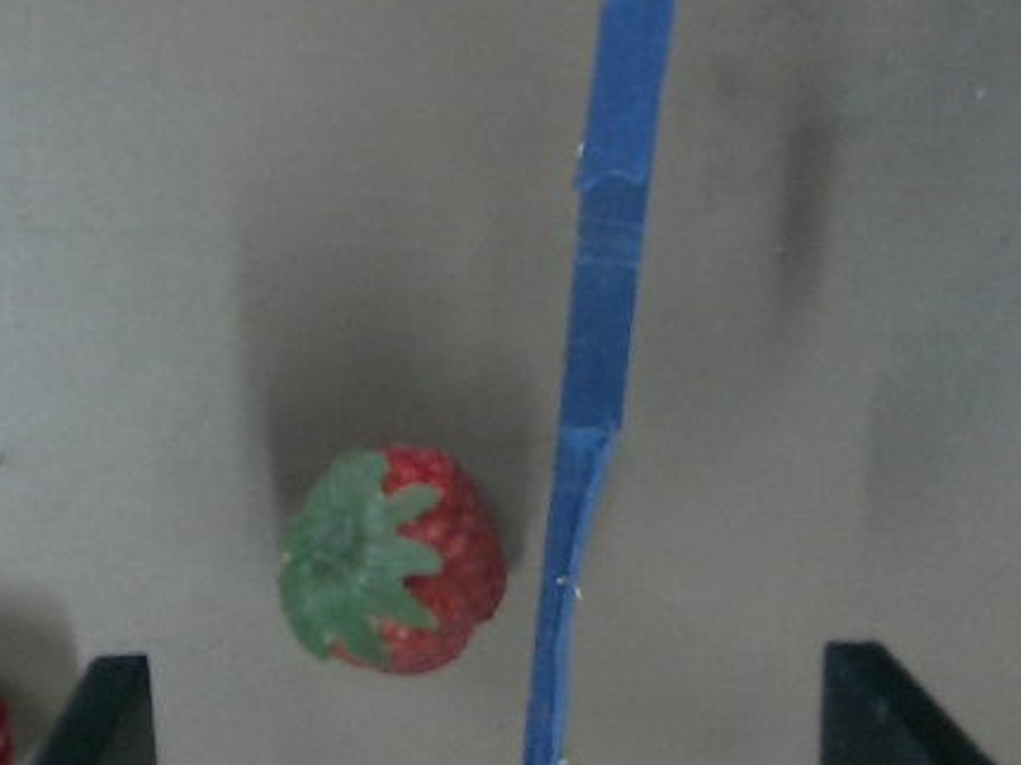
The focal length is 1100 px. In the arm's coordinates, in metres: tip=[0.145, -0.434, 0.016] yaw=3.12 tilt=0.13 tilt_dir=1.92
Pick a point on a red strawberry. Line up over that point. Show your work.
Red strawberry: pixel (389, 581)
Where the gripper would land: (466, 601)
Offset right in the picture ≈ -0.013 m
Offset up in the picture ≈ 0.021 m
Picture right, in the arm's axes = (cos(yaw), sin(yaw)) = (cos(3.12), sin(3.12)) = (-1.000, 0.022)
Picture up, in the arm's axes = (-sin(yaw), cos(yaw)) = (-0.022, -1.000)
Move = offset right · picture right + offset up · picture up = -0.013 · (-1.000, 0.022) + 0.021 · (-0.022, -1.000) = (0.013, -0.021) m
New position = tip + move = (0.145, -0.434) + (0.013, -0.021) = (0.158, -0.455) m
Distance to move = √(0.013² + (-0.021)²) = 0.025 m
Lined up already (within 0.02 m)? 0.025 ≥ 0.02, so no
